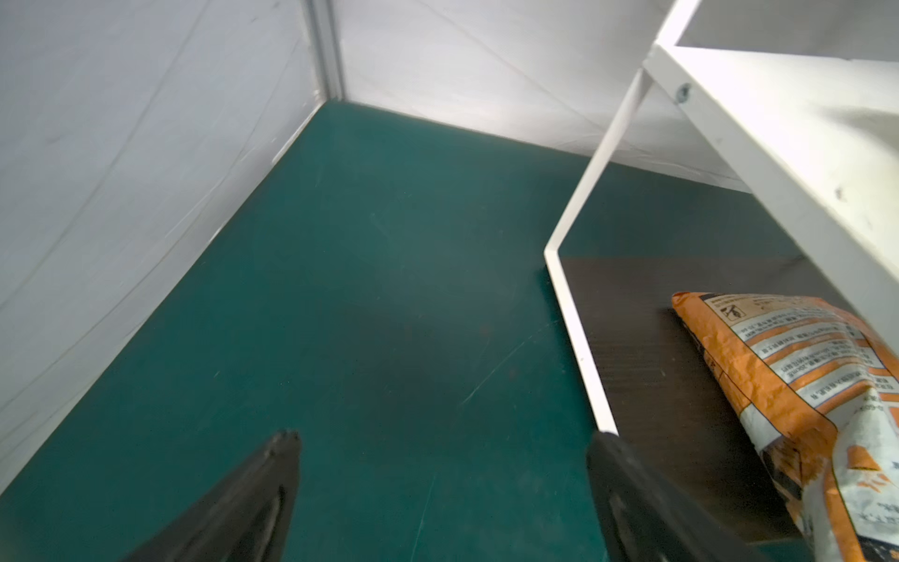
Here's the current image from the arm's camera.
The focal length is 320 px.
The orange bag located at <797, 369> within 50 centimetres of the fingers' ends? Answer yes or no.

yes

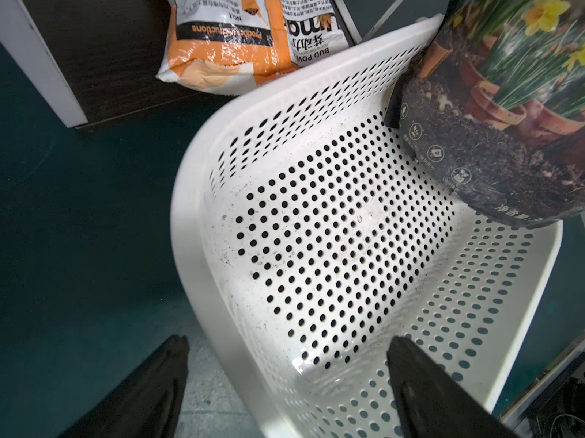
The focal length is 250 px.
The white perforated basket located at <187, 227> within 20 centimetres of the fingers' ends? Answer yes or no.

yes

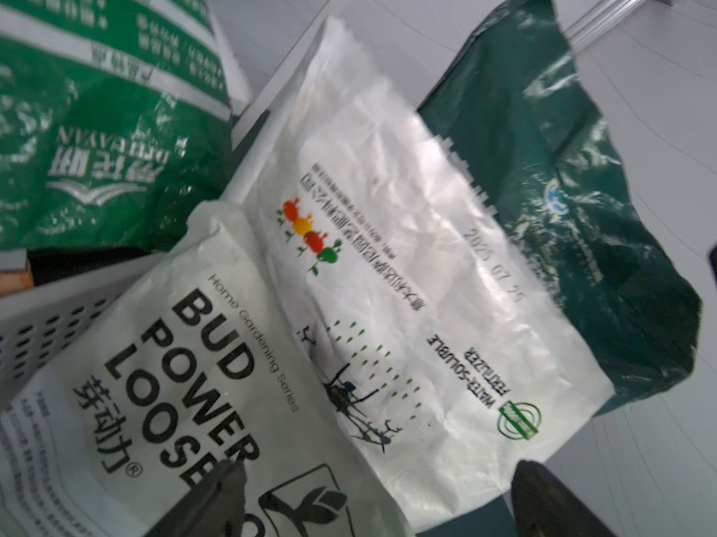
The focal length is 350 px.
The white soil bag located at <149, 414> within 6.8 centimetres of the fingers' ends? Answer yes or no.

no

